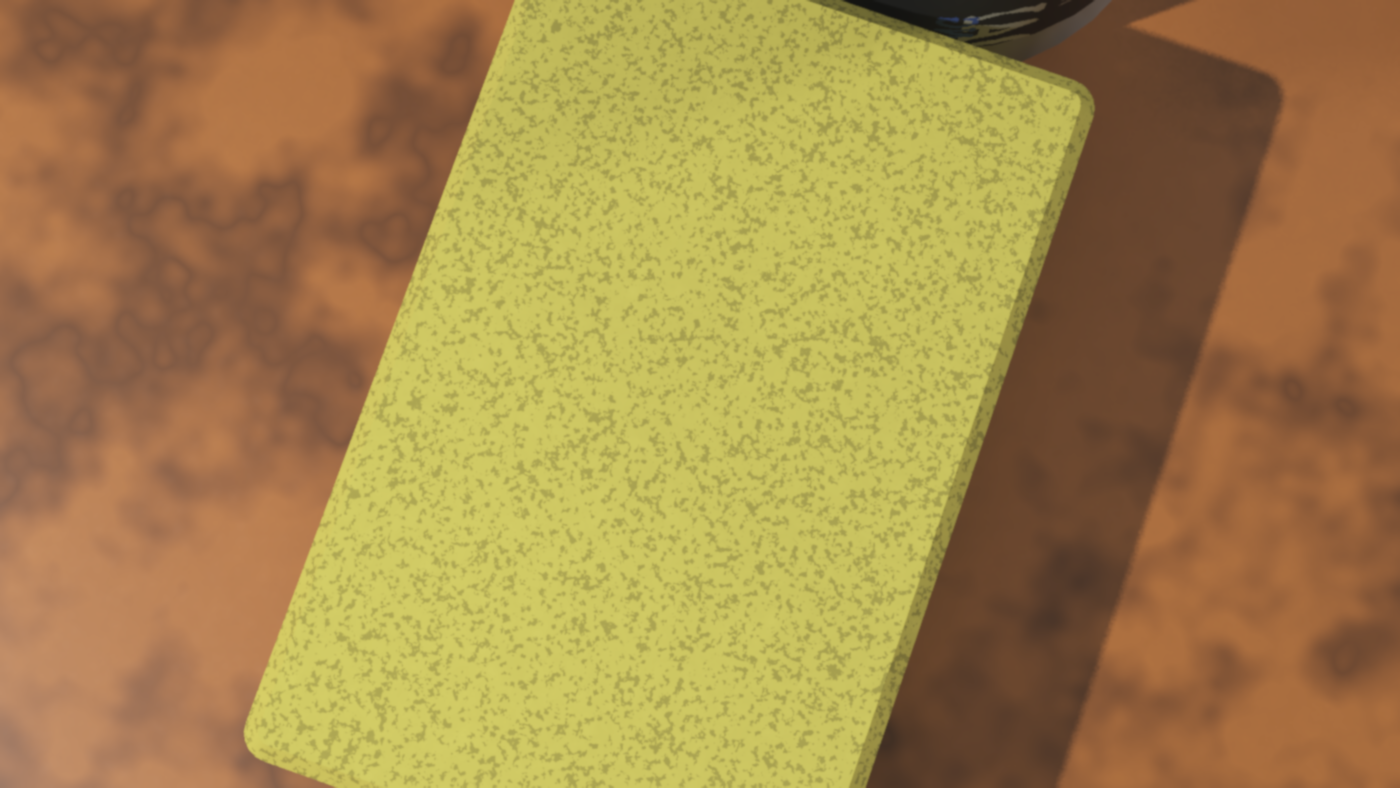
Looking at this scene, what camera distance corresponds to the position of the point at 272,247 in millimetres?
360

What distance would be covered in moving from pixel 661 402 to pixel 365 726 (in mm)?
53

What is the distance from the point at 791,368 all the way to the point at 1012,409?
0.165 ft

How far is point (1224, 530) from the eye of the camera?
355 mm

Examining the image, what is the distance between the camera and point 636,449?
1.041 ft

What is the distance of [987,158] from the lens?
32.2 cm

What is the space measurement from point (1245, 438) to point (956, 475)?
0.06 metres

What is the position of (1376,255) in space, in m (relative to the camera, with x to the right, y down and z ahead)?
(0.093, -0.019, 0.360)

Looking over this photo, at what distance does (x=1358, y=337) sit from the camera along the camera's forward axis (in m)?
0.36

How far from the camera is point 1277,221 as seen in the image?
361mm

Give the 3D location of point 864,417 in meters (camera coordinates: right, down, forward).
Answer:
(0.020, 0.003, 0.318)

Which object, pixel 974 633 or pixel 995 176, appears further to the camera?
pixel 974 633

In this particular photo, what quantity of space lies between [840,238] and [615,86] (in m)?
0.03

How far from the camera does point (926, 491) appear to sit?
317 mm

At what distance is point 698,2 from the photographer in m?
0.33

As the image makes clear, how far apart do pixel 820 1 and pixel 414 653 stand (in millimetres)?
95

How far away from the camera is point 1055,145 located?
322 millimetres

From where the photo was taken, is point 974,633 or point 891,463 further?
point 974,633

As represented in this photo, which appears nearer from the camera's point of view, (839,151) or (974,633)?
(839,151)

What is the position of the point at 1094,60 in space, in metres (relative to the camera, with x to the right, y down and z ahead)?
(0.055, -0.046, 0.364)

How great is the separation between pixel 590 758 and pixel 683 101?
81 mm
